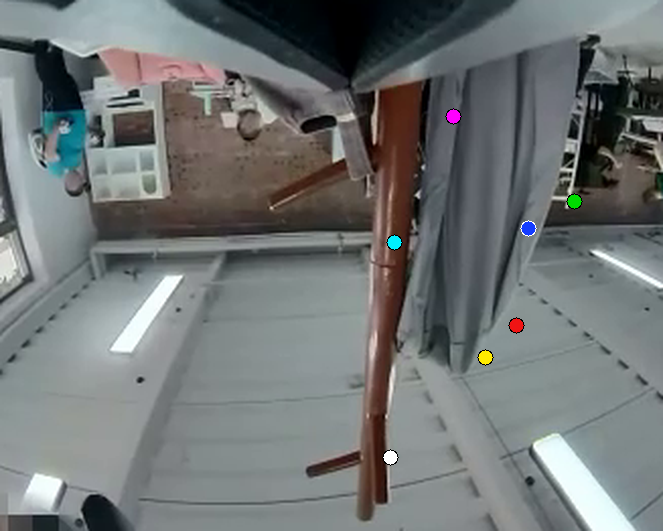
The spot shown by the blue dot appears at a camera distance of 0.2 meters.
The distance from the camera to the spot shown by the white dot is 1.6 meters.
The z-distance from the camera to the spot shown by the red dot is 2.7 meters.
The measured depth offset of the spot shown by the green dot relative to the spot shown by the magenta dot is 3.8 meters.
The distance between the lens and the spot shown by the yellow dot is 2.3 meters.
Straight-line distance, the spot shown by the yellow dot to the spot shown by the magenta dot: 2.6 meters.
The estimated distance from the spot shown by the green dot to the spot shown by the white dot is 4.8 meters.
